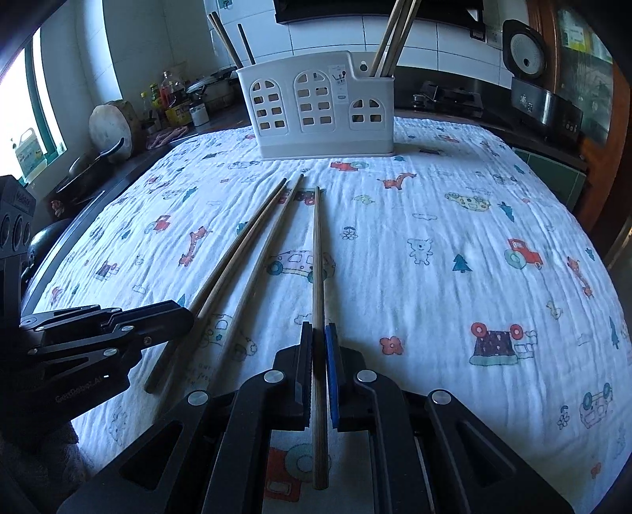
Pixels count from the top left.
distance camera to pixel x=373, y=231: 0.19 m
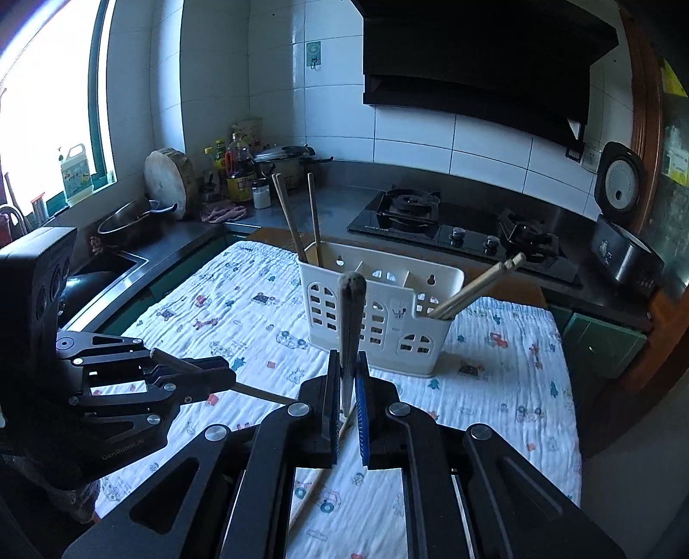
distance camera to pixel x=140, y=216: 0.70 m
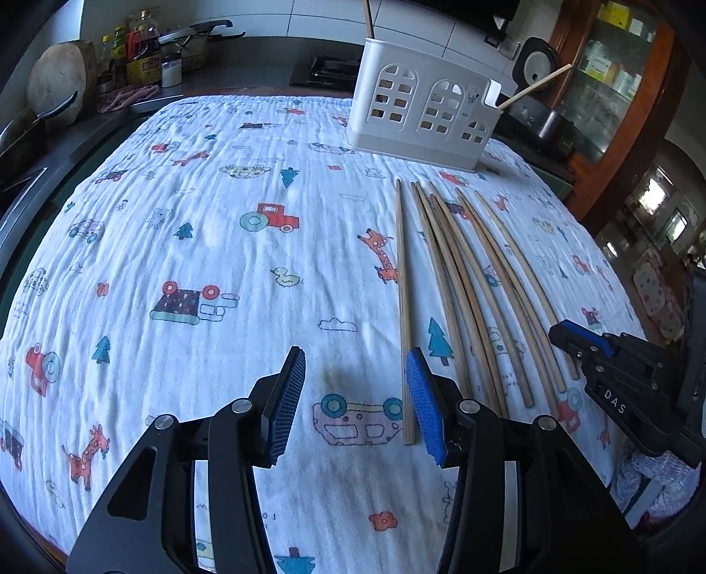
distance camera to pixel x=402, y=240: 0.21 m
